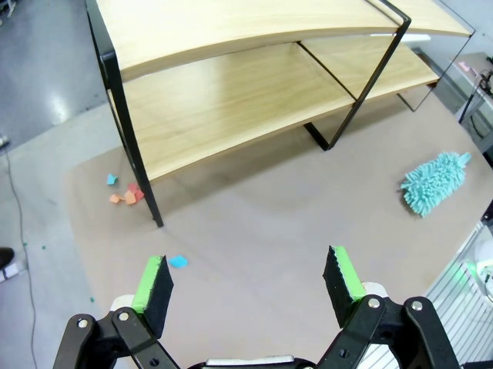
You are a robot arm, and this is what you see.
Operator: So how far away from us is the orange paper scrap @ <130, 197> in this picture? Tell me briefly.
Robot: Along the camera's viewing axis, the orange paper scrap @ <130, 197> is 50.4 cm out.
